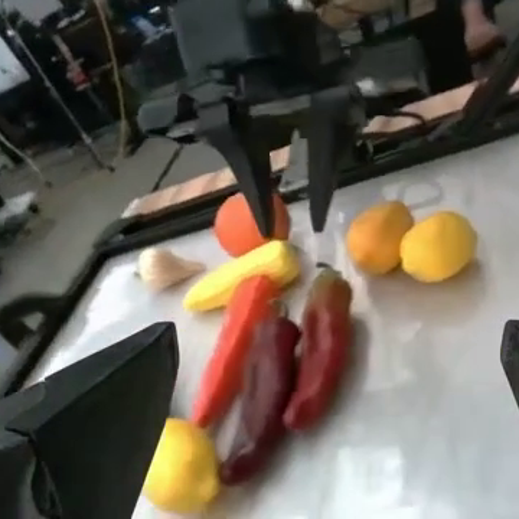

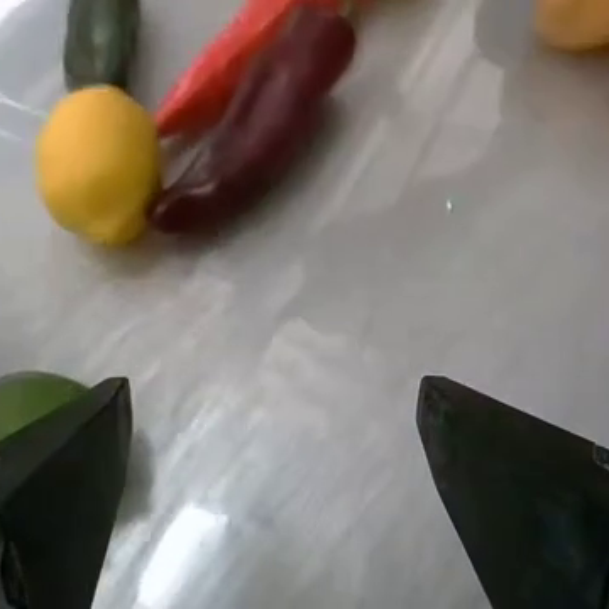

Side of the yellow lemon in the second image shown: left.
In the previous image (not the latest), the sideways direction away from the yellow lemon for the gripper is left.
